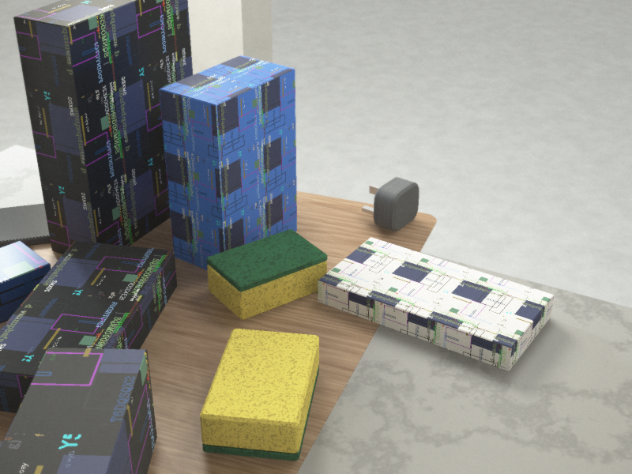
<question>Pick the farther one: pixel (198,63) or the box at pixel (230,156).</question>
<answer>pixel (198,63)</answer>
<question>Pick the farther one: the sponge at pixel (265,273) or pixel (20,152).</question>
<answer>pixel (20,152)</answer>
<question>Pick the farther one: pixel (81,374) or pixel (91,291).</question>
<answer>pixel (91,291)</answer>
